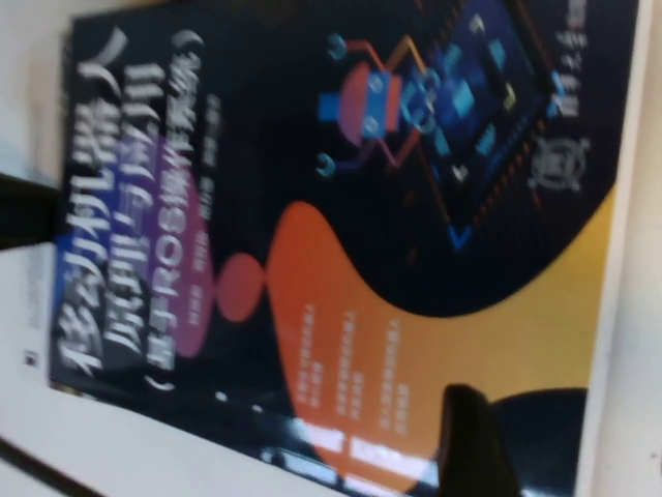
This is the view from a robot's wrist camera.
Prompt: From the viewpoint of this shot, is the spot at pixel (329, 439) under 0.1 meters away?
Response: No

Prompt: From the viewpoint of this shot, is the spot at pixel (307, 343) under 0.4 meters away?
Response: Yes

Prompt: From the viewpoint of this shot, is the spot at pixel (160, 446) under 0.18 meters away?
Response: No

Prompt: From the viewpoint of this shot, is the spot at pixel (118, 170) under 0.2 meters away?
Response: No

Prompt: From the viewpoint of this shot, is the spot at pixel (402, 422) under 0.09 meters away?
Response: No

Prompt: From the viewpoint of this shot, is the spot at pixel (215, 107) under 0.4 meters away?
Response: Yes

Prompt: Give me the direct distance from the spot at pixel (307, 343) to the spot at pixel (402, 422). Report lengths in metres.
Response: 0.042

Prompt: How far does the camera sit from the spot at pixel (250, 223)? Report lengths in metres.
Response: 0.227

